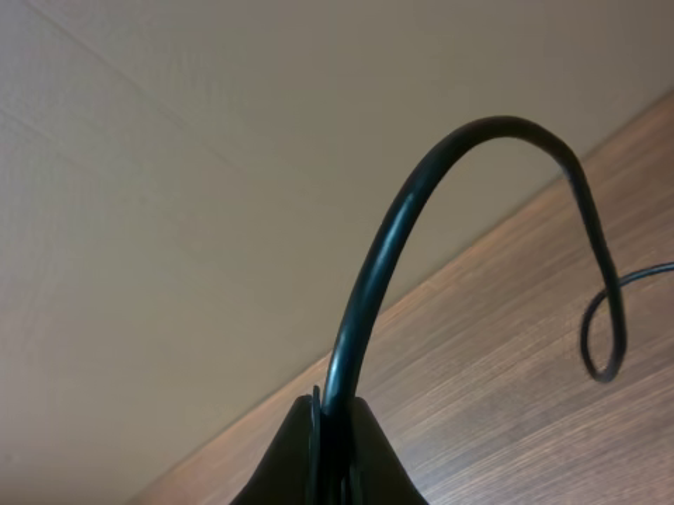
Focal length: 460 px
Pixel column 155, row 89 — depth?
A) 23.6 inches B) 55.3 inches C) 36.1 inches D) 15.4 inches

D)

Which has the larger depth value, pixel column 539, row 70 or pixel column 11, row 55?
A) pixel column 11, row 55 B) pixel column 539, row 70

B)

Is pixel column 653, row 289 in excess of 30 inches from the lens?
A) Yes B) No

B)

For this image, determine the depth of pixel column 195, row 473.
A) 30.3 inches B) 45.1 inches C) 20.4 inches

A)

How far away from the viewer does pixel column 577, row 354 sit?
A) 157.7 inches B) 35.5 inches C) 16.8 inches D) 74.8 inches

C)

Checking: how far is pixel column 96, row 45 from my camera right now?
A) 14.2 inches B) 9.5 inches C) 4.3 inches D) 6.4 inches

A)

